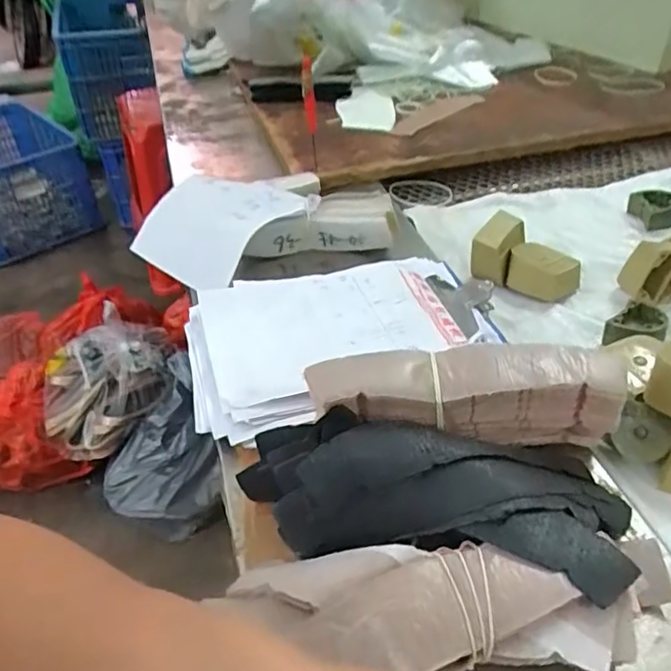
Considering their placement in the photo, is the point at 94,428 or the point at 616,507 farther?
the point at 94,428

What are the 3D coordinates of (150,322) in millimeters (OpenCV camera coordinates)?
(-441, -30, 1423)

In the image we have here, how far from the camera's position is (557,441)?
15.21 inches

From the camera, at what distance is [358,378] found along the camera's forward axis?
0.35 meters

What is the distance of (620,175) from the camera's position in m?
0.74

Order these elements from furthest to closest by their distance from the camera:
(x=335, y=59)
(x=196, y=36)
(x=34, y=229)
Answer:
(x=34, y=229) > (x=196, y=36) > (x=335, y=59)

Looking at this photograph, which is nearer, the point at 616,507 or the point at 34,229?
the point at 616,507

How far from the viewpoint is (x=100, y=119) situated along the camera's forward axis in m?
1.89

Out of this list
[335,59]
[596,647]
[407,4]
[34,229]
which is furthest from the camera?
[34,229]

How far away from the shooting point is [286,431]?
358 millimetres

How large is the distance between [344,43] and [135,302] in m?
0.86

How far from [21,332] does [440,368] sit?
140.0 cm

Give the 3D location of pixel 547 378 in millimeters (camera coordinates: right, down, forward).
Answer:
(120, 25, 339)

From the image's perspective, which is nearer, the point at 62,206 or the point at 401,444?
the point at 401,444

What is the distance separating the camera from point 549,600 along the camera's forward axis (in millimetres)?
281

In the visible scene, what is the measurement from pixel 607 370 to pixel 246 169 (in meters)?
0.55

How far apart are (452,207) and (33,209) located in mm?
1819

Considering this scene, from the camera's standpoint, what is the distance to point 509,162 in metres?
0.75

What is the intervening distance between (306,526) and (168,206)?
371 mm

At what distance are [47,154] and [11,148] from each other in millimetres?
459

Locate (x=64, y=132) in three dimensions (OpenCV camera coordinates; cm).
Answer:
(-91.7, -68.8, 202.6)

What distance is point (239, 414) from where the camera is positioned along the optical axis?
40.2 cm

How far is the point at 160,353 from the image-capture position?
1257 mm
